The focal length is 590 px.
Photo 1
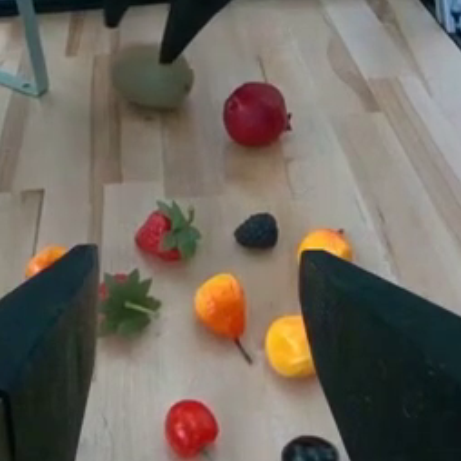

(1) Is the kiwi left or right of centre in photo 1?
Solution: Left
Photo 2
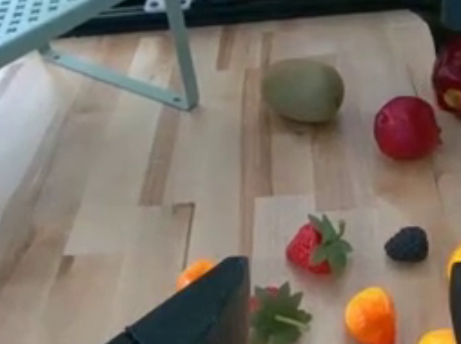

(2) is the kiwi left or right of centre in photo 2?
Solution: Right
